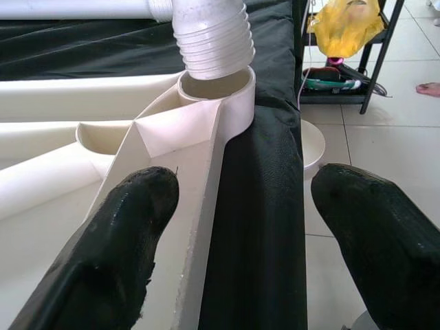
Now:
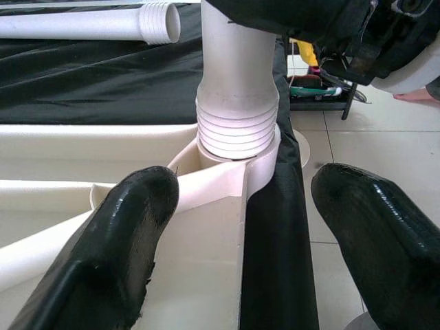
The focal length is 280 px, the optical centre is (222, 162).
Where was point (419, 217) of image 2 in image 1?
on the gripper
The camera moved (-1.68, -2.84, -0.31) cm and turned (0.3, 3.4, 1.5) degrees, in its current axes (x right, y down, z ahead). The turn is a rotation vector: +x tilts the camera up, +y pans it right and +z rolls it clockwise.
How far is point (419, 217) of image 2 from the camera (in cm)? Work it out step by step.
Match in image 1: it moves with the camera, so can't triangulate
Depth ≈ 6.3 cm
